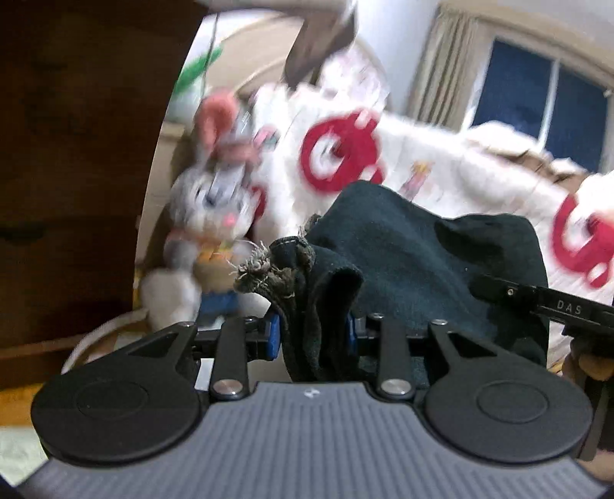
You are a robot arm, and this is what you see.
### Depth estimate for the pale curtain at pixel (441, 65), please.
1656 millimeters

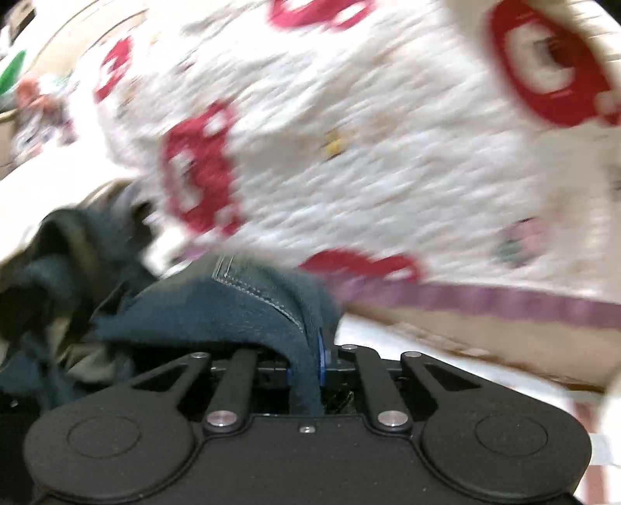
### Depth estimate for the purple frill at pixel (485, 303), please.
367 millimeters

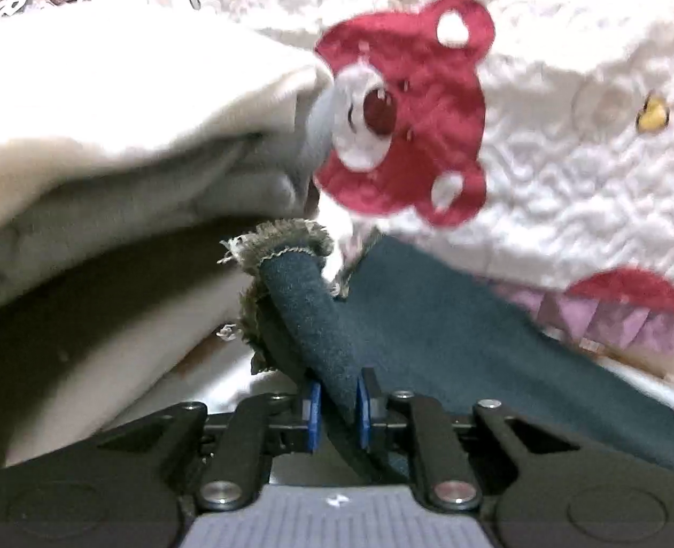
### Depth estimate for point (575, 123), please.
313 millimeters

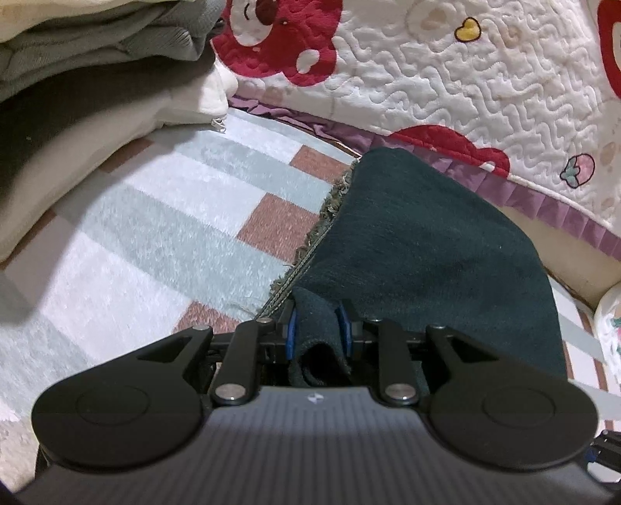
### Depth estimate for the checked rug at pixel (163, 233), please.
192 millimeters

